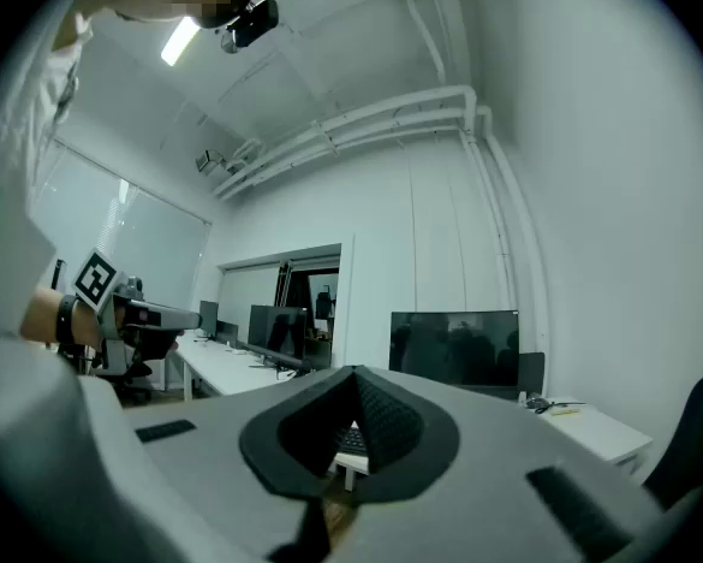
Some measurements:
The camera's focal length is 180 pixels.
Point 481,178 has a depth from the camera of 105.3 cm.
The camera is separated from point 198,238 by 219.1 cm.
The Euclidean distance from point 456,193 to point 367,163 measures 93.7 cm.
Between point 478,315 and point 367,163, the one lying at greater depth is point 367,163.
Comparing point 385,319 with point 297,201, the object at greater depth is point 297,201.
